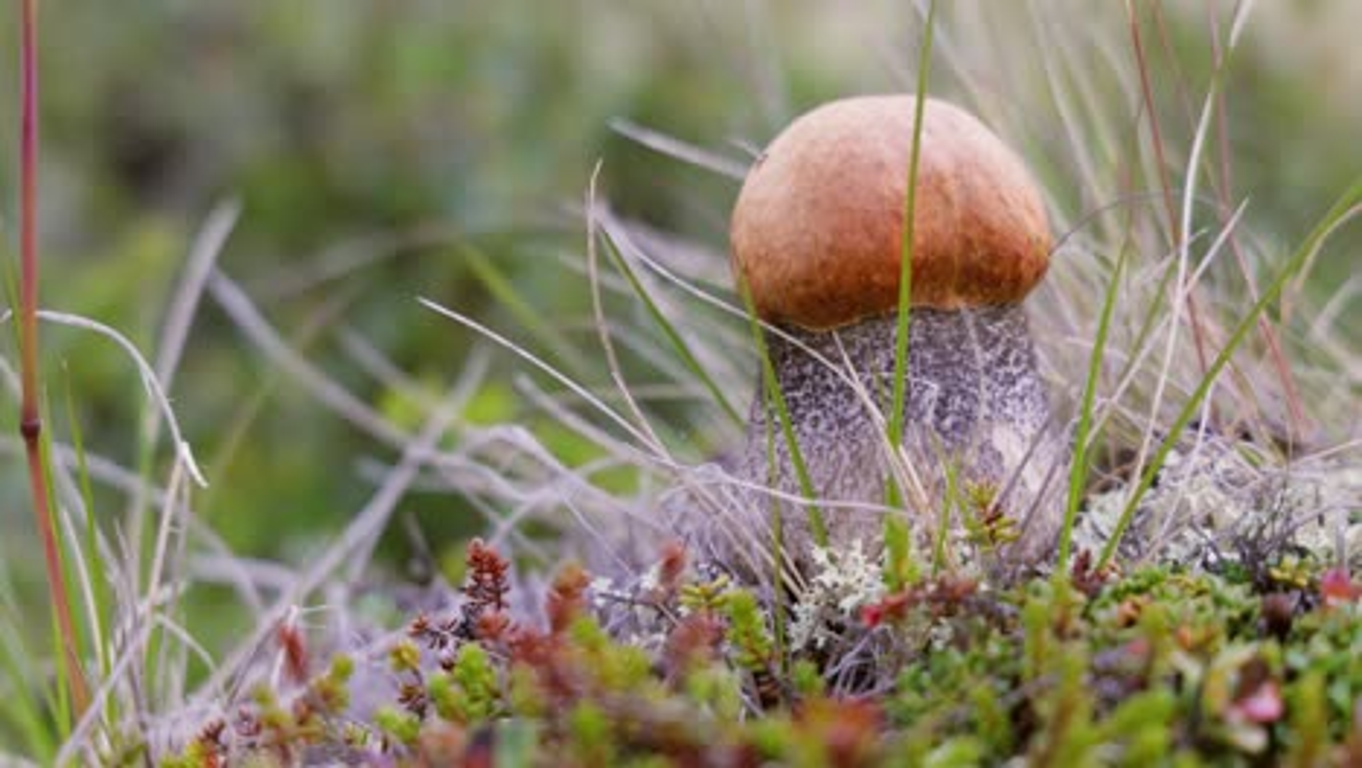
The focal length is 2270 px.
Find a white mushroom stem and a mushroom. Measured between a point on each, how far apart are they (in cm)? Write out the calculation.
White mushroom stem: at (941, 417), depth ~ 41.9 cm
Mushroom: at (854, 318), depth ~ 41.2 cm
Gap in the image plane ~ 2.5 cm
Depth gap = 41.9 - 41.2 = 0.7 cm
Total distance = sqrt(gap in the image plane**2 + depth gap**2) = sqrt(2.5**2 + 0.7**2) = 2.6 cm
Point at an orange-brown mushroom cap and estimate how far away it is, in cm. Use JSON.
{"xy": [862, 210], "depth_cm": 39.9}
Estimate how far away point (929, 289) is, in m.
0.410
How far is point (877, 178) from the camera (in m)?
0.400
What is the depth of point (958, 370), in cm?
41.9
